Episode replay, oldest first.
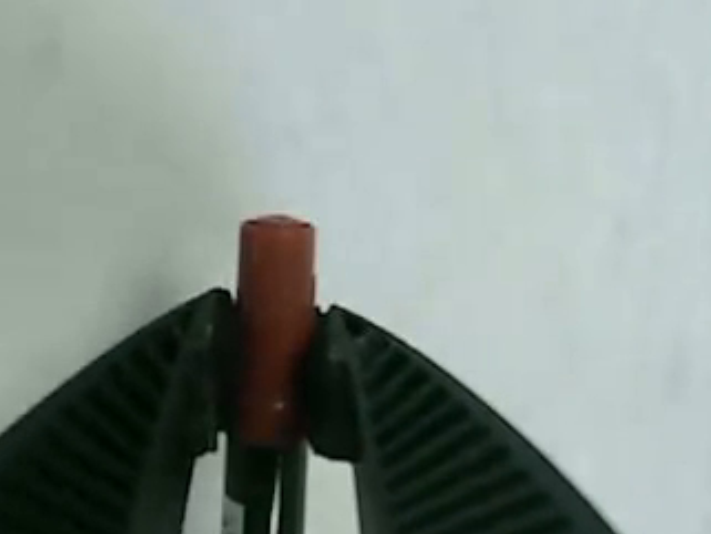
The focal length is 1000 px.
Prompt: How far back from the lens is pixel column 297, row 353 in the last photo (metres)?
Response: 0.132 meters

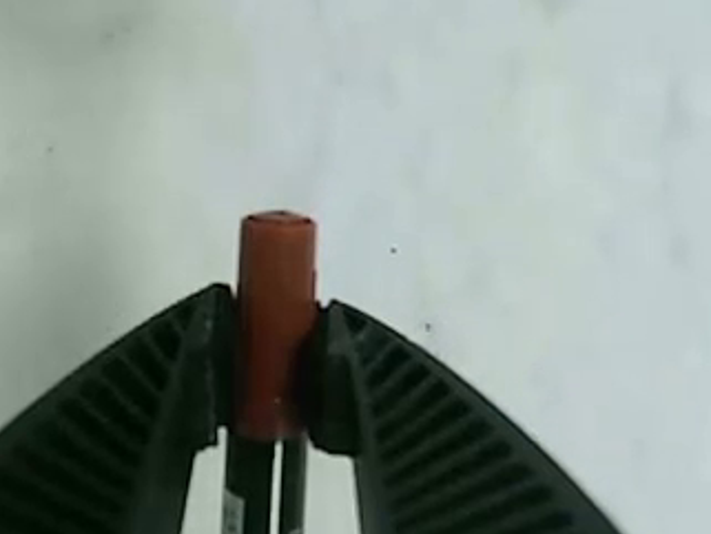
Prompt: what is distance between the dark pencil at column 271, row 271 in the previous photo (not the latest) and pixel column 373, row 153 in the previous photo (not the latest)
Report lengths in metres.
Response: 0.028 meters

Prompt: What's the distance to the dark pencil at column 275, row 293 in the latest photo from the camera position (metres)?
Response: 0.132 meters

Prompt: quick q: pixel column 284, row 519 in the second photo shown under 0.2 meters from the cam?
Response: yes

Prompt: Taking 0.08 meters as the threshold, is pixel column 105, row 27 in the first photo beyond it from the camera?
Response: yes

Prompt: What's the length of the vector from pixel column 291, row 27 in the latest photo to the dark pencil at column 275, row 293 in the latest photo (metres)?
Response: 0.054 meters

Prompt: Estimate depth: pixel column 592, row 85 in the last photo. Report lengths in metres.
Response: 0.169 meters

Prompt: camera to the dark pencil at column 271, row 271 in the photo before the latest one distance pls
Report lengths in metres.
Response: 0.131 meters

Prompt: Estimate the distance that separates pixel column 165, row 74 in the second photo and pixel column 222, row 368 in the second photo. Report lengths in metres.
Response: 0.062 meters

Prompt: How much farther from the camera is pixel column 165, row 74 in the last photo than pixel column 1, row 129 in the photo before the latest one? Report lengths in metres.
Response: 0.023 meters

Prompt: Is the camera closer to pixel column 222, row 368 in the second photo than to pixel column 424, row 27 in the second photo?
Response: yes

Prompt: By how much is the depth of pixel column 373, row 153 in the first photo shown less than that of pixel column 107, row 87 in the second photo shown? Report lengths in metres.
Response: 0.022 meters

